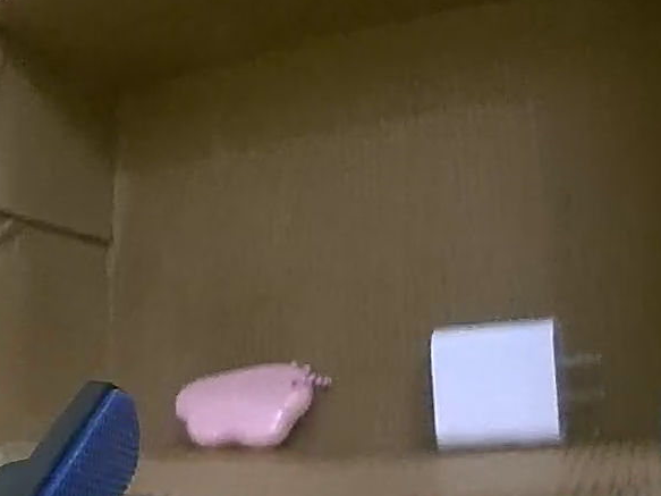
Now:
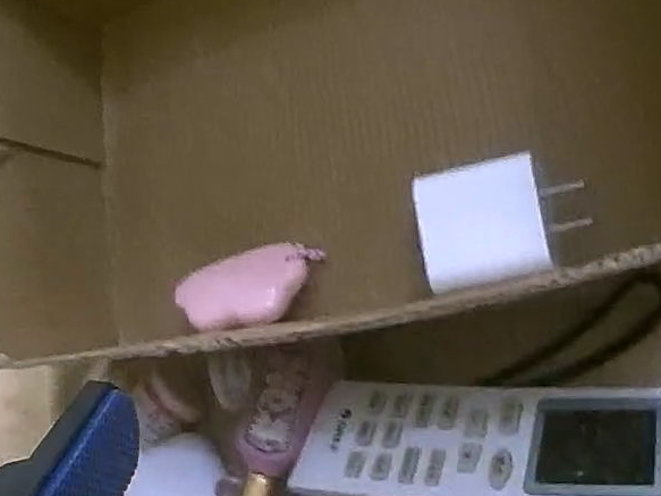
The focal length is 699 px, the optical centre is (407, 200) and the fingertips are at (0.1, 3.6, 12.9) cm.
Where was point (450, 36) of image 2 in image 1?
[483, 177]
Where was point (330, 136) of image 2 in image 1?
[348, 261]
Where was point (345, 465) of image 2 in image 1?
out of view
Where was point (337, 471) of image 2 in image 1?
out of view
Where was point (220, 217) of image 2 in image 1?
[226, 323]
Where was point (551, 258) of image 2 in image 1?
[561, 430]
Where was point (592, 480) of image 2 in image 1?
out of view
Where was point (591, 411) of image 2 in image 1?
out of view
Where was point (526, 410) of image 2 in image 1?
out of view
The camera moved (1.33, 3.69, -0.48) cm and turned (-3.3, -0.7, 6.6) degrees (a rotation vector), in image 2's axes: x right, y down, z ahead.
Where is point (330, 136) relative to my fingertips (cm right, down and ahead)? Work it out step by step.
Match in image 1: (348, 261)
Lens distortion: small
With the camera's turn undone = (348, 261) rotated by (3.3, 0.7, -6.6) degrees = (362, 226)
Parallax in y = 226 - 136 = 90 px
Pixels from centre = 226 - 200 = 26 px
Depth = (focal length * move down - pixels from centre * move ahead) / parallax = (699 * 3.69 - 26 * (-0.48)) / 90 = (2579.31 - (-12.48)) / 90 = 2591.79 / 90 = 28.8 cm
Right of the camera = (x - centre x) * depth / focal length = (330 - 407) * 28.8 / 699 = -3.2 cm
Down from the camera = (y - centre y) * depth / focal length = (136 - 200) * 28.8 / 699 = -2.6 cm
Offset = (right, down, depth) - fingertips = (-3.2, -2.6, 28.8) - (0.1, 3.6, 12.9) = (-3.3, -6.2, 15.9) cm
Is that point where the fingertips would close? no
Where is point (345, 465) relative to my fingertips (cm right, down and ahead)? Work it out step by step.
Match in image 1: out of view, so can't triangulate
Estimated depth ≈ 20.3 cm
Right of the camera ≈ -1.9 cm
Down from the camera ≈ 8.1 cm
Offset = (right, down, depth) - fingertips = (-1.9, 8.1, 20.3) - (0.1, 3.6, 12.9) = (-2.0, 4.5, 7.4) cm
Is that point where the fingertips would close? no
